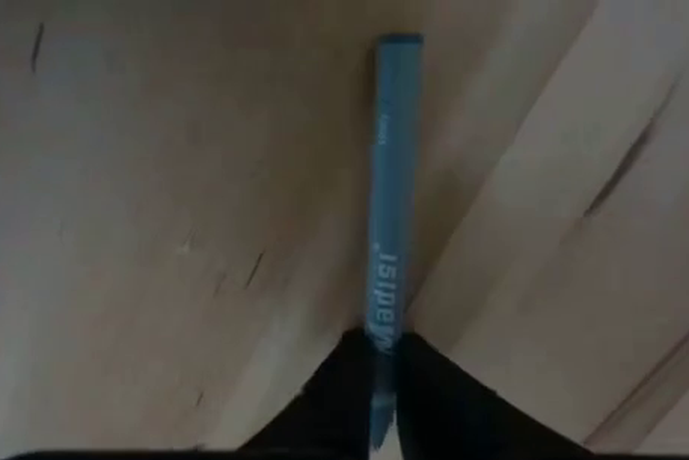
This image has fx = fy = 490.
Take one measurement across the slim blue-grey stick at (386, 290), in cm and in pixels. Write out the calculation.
True size ≈ 8.3 cm
Edge pixels: (379, 447), (400, 34)
Apparent size = sqrt((400 - 379)^2 + (447 - 34)^2) = 414 px
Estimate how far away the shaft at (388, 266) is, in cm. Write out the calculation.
True size ≈ 8.3 cm
Edge pixels: (379, 447), (400, 34)
Apparent size = sqrt((400 - 379)^2 + (447 - 34)^2) = 414 px
Distance = focal length * true size / apparent size = 490 * 8.3 / 414 = 9.8 cm
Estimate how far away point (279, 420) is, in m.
0.067
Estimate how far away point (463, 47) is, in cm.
8.2
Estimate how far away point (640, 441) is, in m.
0.112
